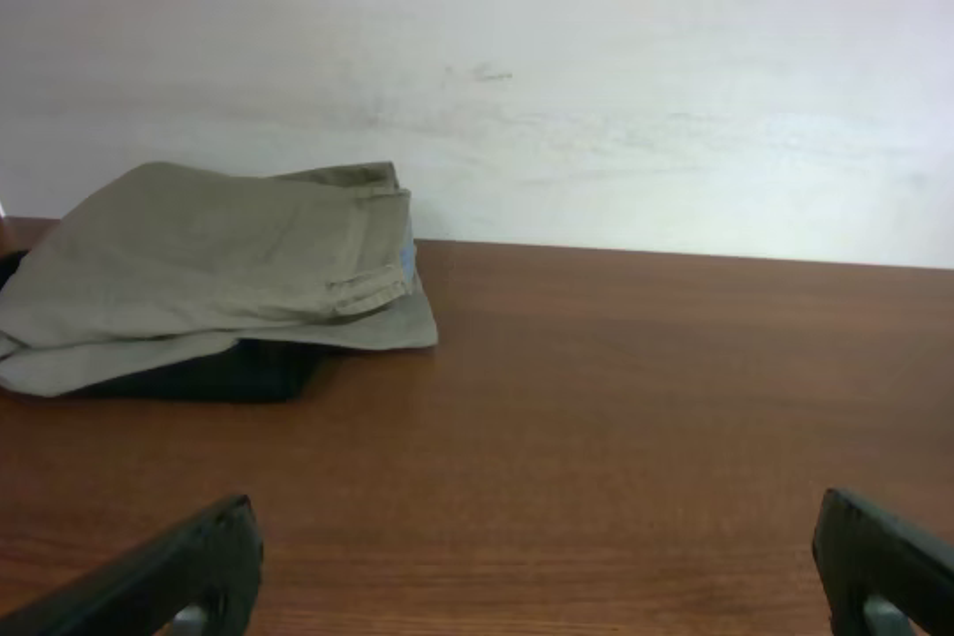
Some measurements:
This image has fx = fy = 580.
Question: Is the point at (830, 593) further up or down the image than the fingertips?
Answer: down

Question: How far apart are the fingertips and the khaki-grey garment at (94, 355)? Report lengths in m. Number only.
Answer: 0.380

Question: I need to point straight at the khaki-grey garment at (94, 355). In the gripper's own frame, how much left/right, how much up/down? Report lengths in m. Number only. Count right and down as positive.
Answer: (-0.279, 0.104)

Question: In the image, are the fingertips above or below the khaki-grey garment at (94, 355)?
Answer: below

